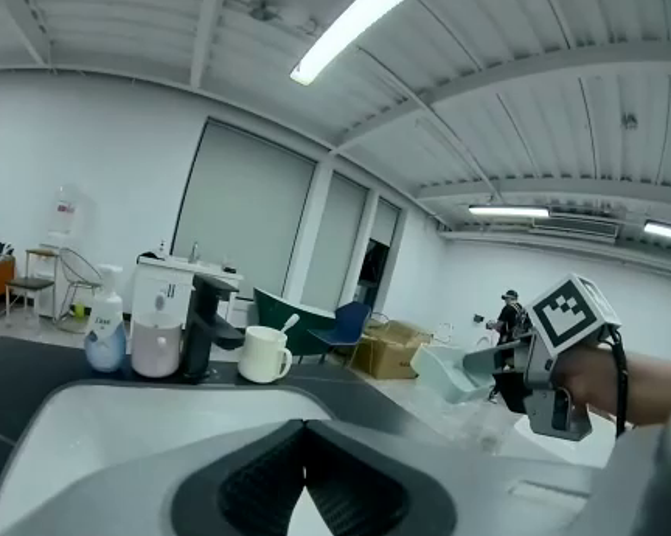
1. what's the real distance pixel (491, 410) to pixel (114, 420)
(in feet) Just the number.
11.3
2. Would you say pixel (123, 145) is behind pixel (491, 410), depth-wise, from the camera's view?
no
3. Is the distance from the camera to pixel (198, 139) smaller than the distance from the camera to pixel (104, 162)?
no
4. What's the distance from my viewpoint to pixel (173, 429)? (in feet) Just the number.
0.7
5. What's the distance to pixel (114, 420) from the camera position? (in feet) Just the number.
0.6
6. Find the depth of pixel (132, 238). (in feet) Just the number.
6.4
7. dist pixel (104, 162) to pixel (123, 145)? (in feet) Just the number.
0.9
